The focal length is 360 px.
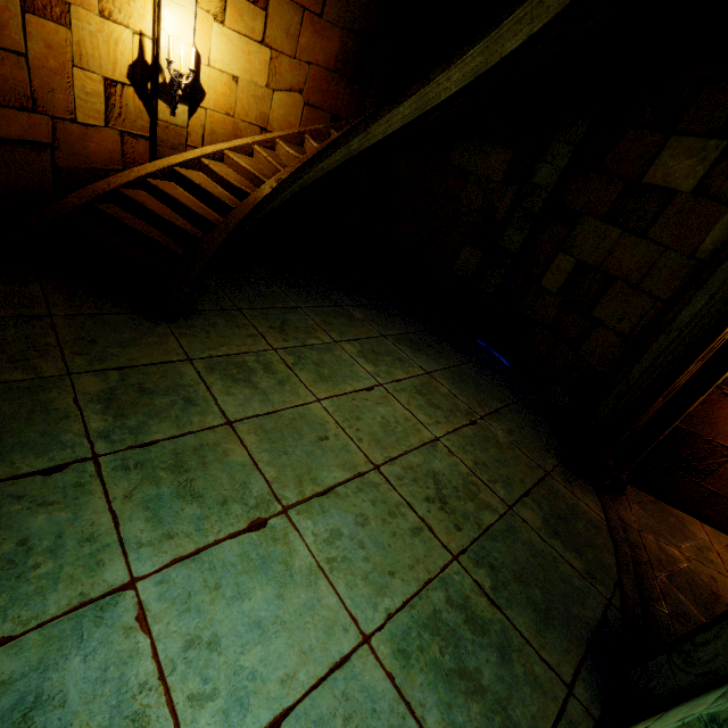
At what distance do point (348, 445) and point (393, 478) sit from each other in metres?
0.59

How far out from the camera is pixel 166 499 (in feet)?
9.34

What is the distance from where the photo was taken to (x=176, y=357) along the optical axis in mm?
4254

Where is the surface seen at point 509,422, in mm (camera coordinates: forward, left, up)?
(5547, -2210, -893)

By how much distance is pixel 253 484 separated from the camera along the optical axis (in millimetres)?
3215

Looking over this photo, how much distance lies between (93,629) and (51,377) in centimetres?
240

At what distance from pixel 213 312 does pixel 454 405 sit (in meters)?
3.82

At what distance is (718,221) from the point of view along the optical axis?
4406 mm

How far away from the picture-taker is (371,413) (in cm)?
461

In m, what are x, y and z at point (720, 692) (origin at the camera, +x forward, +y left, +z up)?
(1.28, -1.25, -1.15)

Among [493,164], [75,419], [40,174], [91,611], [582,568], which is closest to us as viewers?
[91,611]

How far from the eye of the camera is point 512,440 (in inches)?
203

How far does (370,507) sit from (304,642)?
1.22 m

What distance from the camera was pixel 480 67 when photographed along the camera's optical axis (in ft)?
14.9

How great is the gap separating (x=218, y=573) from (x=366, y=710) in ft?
4.11

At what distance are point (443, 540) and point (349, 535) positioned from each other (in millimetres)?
915

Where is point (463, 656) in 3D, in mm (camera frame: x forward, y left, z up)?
(2623, -717, -2111)

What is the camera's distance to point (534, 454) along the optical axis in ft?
16.6

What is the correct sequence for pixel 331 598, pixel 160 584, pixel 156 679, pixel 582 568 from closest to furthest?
pixel 156 679
pixel 160 584
pixel 331 598
pixel 582 568

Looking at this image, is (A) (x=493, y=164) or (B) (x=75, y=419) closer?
(B) (x=75, y=419)

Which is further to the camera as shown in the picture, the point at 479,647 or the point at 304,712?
the point at 479,647

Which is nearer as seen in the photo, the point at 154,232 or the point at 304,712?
the point at 304,712

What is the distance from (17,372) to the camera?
3.36 metres
